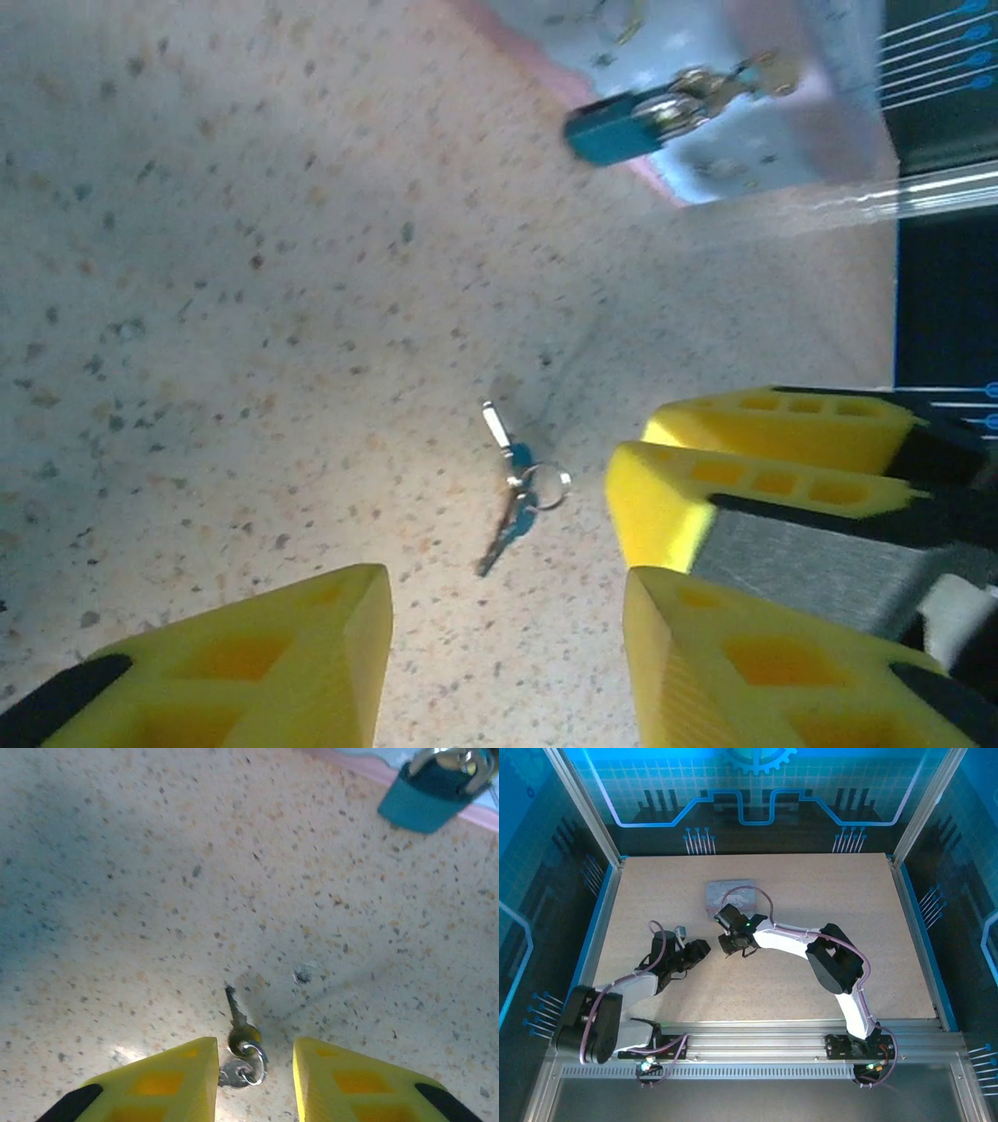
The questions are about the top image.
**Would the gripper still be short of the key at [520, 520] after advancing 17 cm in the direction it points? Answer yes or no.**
no

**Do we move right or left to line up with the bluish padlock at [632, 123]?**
right

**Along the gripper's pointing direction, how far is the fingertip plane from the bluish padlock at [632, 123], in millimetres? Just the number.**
137

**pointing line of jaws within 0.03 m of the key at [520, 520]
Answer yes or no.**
no

